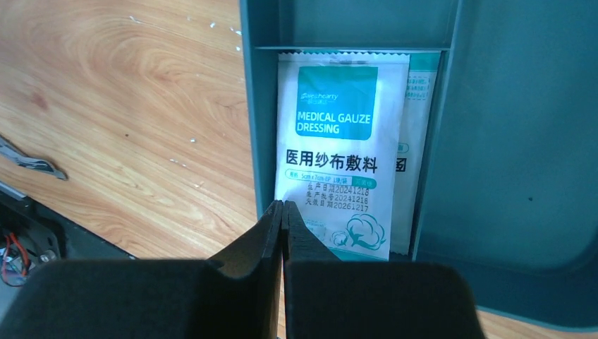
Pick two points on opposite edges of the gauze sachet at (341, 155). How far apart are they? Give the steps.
Actual size ≈ 5.5 cm
Edges: (277, 154), (396, 157)
Size in the image = √((396 - 277)² + (157 - 154)²) = 119 px
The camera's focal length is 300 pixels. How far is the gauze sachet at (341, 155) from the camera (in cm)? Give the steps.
Distance from the camera = focal length · actual size / size in the image = 300 · 5.5 / 119 = 13.9 cm
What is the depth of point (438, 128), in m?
0.124
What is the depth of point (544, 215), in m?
0.132
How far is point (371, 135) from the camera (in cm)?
13.2
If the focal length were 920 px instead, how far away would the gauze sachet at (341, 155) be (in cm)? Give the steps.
Distance from the camera = focal length · actual size / size in the image = 920 · 5.5 / 119 = 42.5 cm
